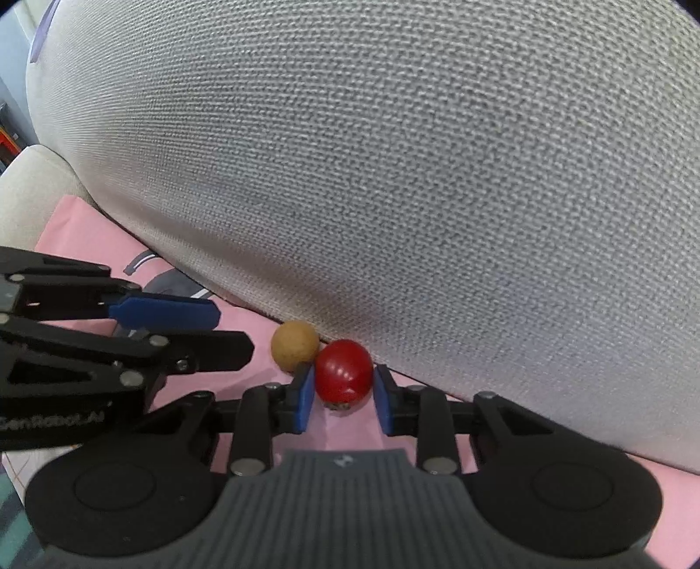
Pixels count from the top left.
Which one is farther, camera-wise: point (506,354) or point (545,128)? Point (506,354).
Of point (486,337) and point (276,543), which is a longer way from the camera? Point (486,337).
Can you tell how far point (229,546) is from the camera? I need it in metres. ~0.037 metres.
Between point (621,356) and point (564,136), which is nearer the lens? Point (564,136).
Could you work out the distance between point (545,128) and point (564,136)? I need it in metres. ~0.005 metres.
